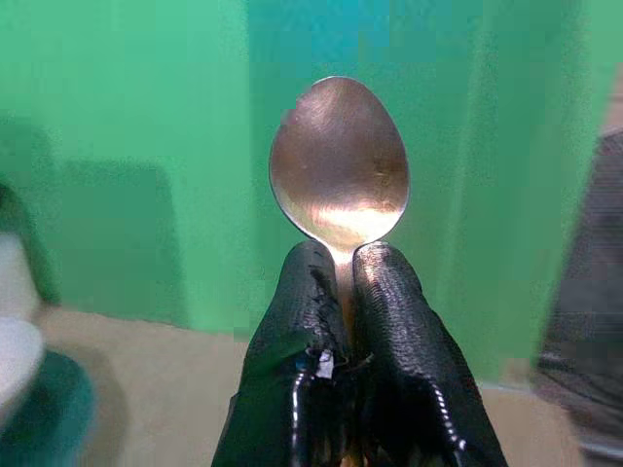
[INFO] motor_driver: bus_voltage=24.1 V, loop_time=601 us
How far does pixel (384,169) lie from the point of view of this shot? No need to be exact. 114 mm.
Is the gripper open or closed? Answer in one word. Closed
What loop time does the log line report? 601 us
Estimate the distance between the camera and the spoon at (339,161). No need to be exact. 113 mm.
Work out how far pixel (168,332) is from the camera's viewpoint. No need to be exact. 437 mm.
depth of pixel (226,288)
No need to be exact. 417 mm.
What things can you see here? A metal spoon, two black gripper fingers, a green panel, a beige surface, and partly visible white and teal objects at the left edge.
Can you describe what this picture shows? A black gripper holds a shiny metal spoon upright in front of a bright green panel that stands on a beige surface.
